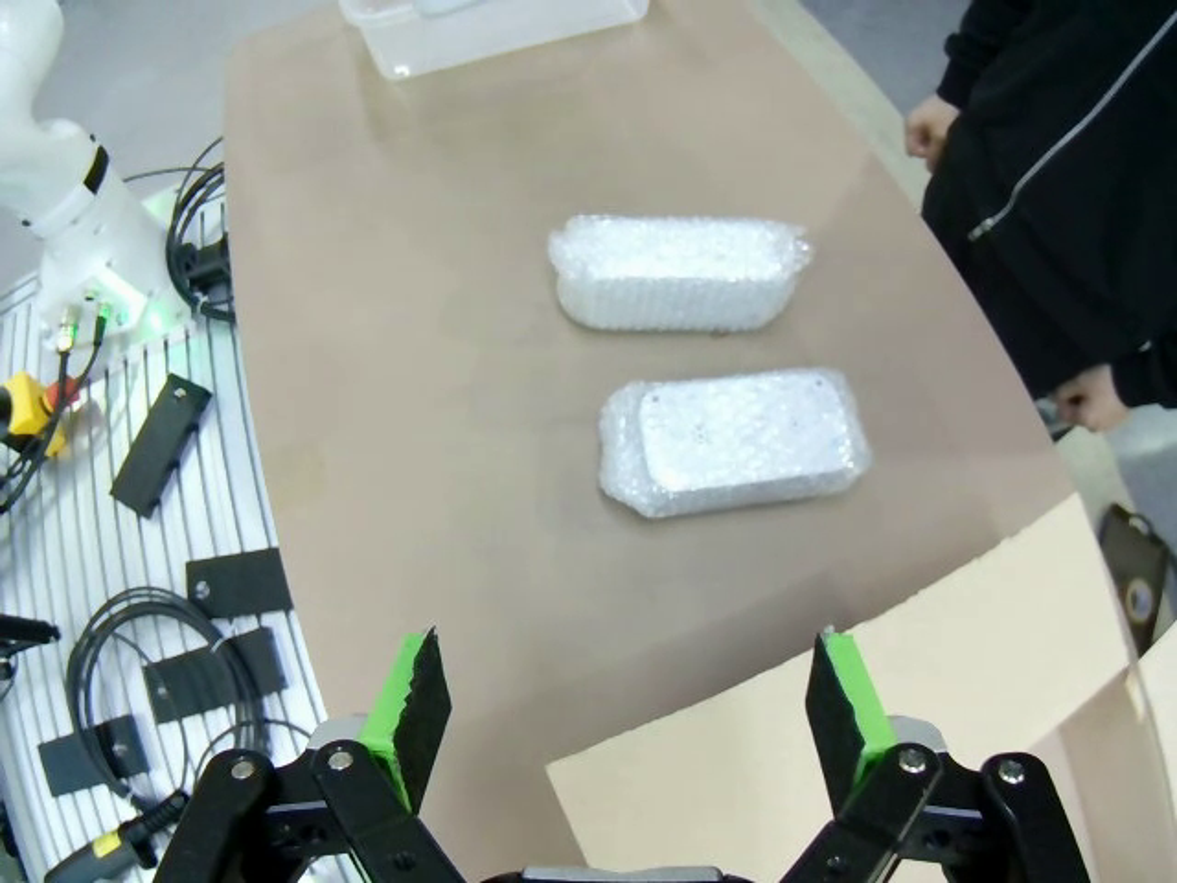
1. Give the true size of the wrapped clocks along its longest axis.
Roughly 6.5 in.
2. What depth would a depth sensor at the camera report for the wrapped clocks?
Maybe 16.5 in.
